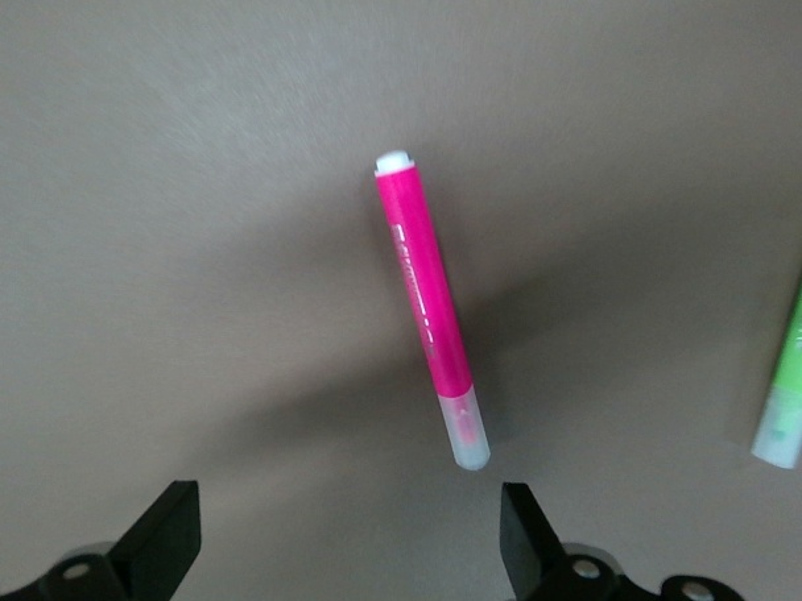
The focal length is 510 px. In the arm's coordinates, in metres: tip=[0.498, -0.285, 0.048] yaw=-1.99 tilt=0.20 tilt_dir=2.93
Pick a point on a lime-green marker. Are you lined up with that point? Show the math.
Lime-green marker: at (777, 446)
Going straight down, the gripper lands at: (353, 411)
Offset right in the picture ~ 0.191 m
Offset up in the picture ~ -0.026 m
Picture right, in the arm's axes = (cos(yaw), sin(yaw)) = (cos(-1.99), sin(-1.99)) = (-0.407, -0.913)
Picture up, in the arm's axes = (-sin(yaw), cos(yaw)) = (0.913, -0.407)
Move = offset right * picture right + offset up * picture up = 0.191 * (-0.407, -0.913) + (-0.026) * (0.913, -0.407) = (-0.101, -0.164) m
Goal = tip + move = (0.498, -0.285) + (-0.101, -0.164) = (0.397, -0.449) m
Distance to move = sqrt((-0.101)**2 + (-0.164)**2) = 0.193 m
Lined up (within 0.02 m)? 0.193 >= 0.02, so no
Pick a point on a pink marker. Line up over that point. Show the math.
Pink marker: at (399, 182)
Going straight down, the gripper lands at: (353, 411)
Offset right in the picture ~ 0.019 m
Offset up in the picture ~ 0.095 m
Picture right, in the arm's axes = (cos(yaw), sin(yaw)) = (cos(-1.99), sin(-1.99)) = (-0.407, -0.913)
Picture up, in the arm's axes = (-sin(yaw), cos(yaw)) = (0.913, -0.407)
Move = offset right * picture right + offset up * picture up = 0.019 * (-0.407, -0.913) + 0.095 * (0.913, -0.407) = (0.079, -0.056) m
Goal = tip + move = (0.498, -0.285) + (0.079, -0.056) = (0.577, -0.341) m
Distance to move = sqrt(0.079**2 + (-0.056)**2) = 0.097 m
Lined up before moving (within 0.02 m)? 0.097 >= 0.02, so no
